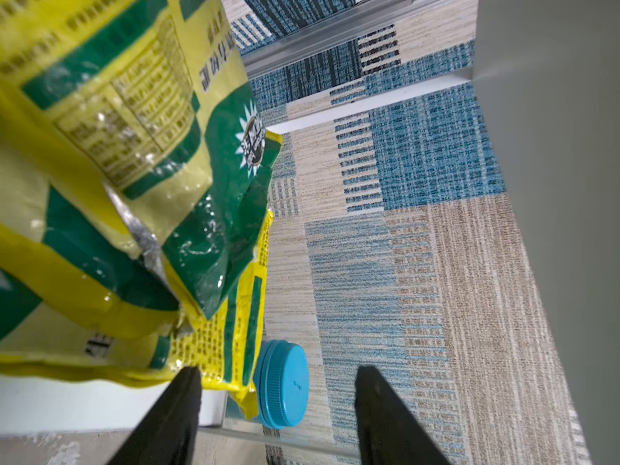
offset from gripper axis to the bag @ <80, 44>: 40 mm left, then 88 mm up
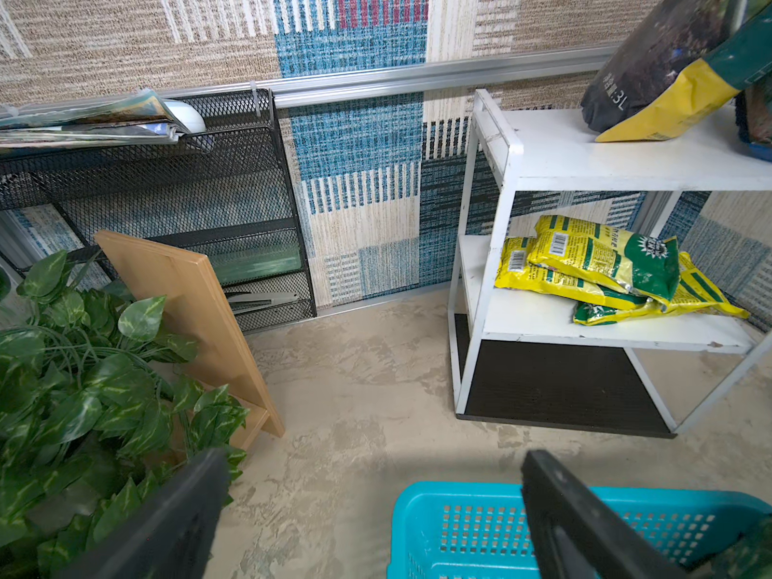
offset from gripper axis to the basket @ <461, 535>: 89 mm right, then 287 mm down
